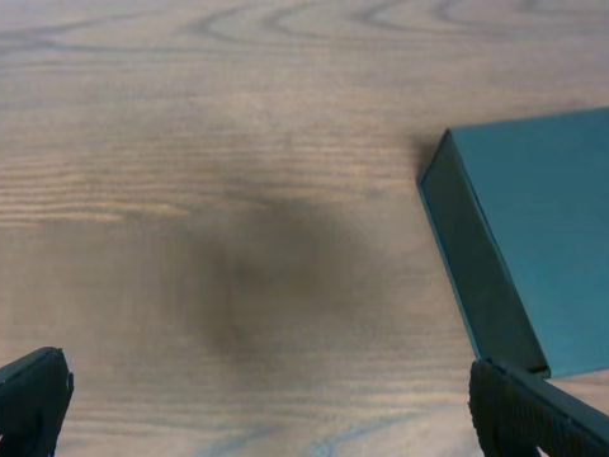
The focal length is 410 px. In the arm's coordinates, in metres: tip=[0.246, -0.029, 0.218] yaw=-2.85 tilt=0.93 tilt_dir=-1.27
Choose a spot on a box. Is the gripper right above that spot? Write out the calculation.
Box: pixel (567, 241)
Going straight down, the gripper lands at: (275, 421)
Error right in the image ≈ 0.190 m
Error up in the image ≈ 0.102 m
Image right, in the arm's axes = (cos(yaw), sin(yaw)) = (cos(-2.85), sin(-2.85)) = (-0.958, -0.287)
Image up, in the arm's axes = (-sin(yaw), cos(yaw)) = (0.287, -0.958)
Move = error right · image right + error up · image up = 0.190 · (-0.958, -0.287) + 0.102 · (0.287, -0.958) = (-0.153, -0.152) m
Target = tip + move = (0.246, -0.029) + (-0.153, -0.152) = (0.093, -0.181) m
Distance to move = √((-0.153)² + (-0.152)²) = 0.216 m
Lined up (within 0.02 m)? 0.216 ≥ 0.02, so no
